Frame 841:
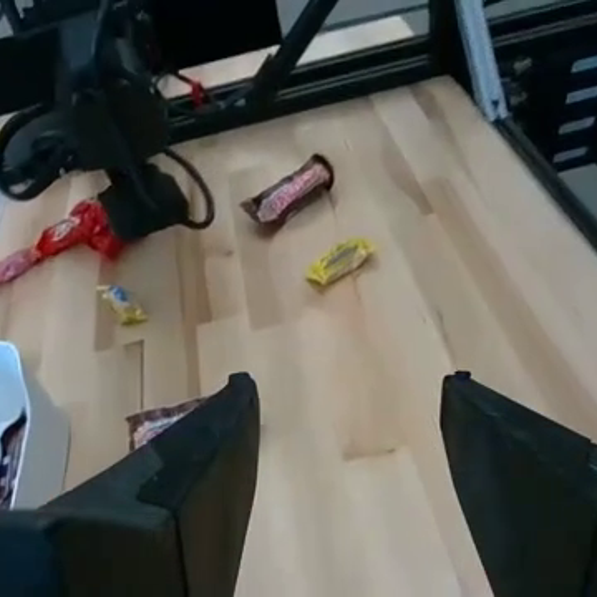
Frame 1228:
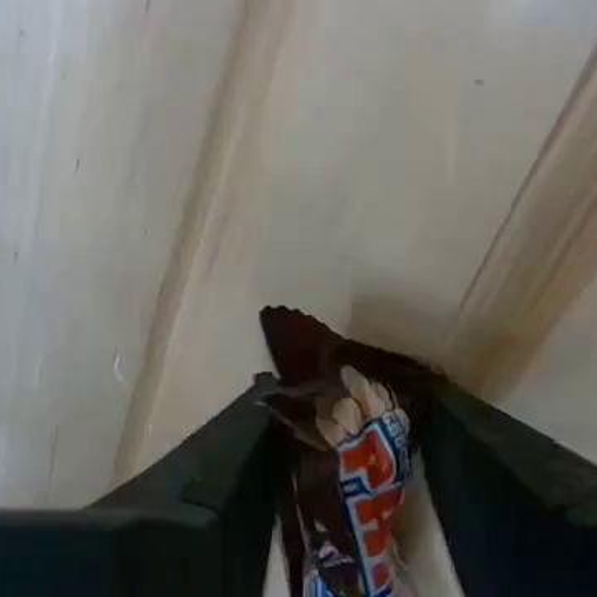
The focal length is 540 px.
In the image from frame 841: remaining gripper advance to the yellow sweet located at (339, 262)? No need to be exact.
326 mm

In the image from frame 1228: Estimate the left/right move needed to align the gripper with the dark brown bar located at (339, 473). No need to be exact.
4 mm left

